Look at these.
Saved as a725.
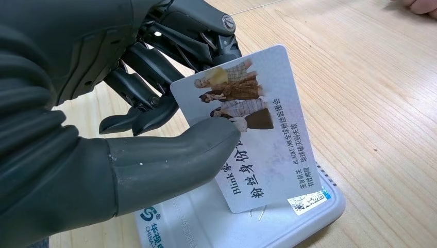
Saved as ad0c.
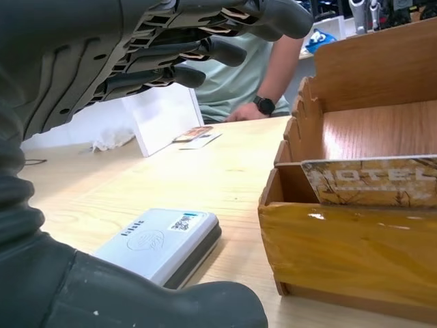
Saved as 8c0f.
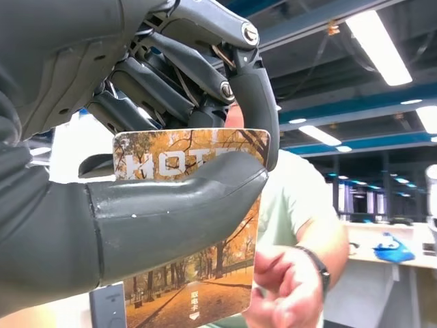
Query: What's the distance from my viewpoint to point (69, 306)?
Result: Approx. 40.5 centimeters.
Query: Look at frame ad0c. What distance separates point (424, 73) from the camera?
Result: Approx. 21.4 centimeters.
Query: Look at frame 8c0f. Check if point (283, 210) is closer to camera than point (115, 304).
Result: No.
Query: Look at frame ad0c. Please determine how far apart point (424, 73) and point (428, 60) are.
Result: Approx. 1.0 centimeters.
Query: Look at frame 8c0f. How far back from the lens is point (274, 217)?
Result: Approx. 67.5 centimeters.
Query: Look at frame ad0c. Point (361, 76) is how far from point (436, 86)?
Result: Approx. 5.5 centimeters.
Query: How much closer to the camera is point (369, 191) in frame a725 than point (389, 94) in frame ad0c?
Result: 8.1 centimeters.
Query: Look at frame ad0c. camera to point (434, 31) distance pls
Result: Approx. 20.1 centimeters.
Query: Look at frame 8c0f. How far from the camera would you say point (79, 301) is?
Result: Approx. 41.3 centimeters.
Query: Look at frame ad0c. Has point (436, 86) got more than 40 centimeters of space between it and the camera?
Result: No.
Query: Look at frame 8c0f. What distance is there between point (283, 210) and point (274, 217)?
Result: Approx. 2.7 centimeters.
